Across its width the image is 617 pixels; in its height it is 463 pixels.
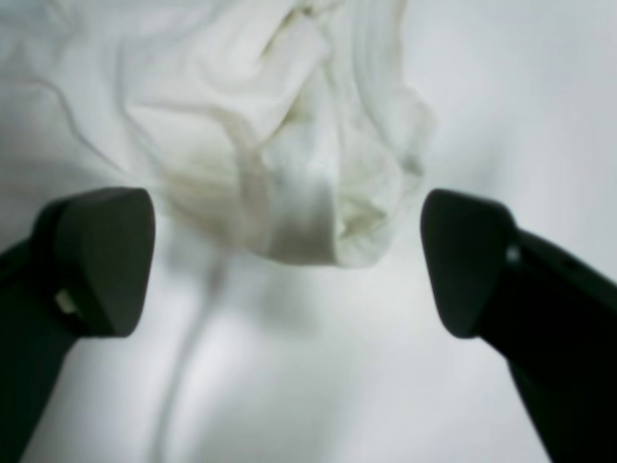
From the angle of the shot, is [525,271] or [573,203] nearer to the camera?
[525,271]

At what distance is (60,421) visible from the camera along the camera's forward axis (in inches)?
7.24

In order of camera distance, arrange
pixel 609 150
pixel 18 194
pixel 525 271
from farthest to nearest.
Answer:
pixel 609 150, pixel 18 194, pixel 525 271

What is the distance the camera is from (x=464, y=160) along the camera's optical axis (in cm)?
22.9

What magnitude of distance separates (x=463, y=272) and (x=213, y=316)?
153mm

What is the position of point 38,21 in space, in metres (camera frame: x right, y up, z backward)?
(-0.155, 0.120, -0.190)

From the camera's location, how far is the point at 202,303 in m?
0.196

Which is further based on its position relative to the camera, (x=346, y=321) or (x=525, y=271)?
(x=346, y=321)

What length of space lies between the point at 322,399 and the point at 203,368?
0.071 m

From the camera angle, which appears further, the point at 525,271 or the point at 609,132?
the point at 609,132

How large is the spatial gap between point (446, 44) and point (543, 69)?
6.9 cm

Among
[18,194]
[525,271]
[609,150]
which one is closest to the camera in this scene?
[525,271]

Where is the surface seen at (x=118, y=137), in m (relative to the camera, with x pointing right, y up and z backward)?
(-0.107, 0.053, -0.191)

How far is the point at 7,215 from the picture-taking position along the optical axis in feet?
0.583

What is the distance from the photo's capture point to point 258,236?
198 millimetres

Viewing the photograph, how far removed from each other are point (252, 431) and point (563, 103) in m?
0.285

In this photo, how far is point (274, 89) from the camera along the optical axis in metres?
0.197

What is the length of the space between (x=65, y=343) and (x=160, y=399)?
148 mm

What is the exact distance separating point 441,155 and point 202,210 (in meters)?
0.151

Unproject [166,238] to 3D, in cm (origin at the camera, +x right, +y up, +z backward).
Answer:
(-8.2, -0.4, -19.7)

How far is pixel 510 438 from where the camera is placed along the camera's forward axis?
0.747ft

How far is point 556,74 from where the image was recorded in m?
0.243

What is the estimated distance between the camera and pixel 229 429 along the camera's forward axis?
0.643 feet
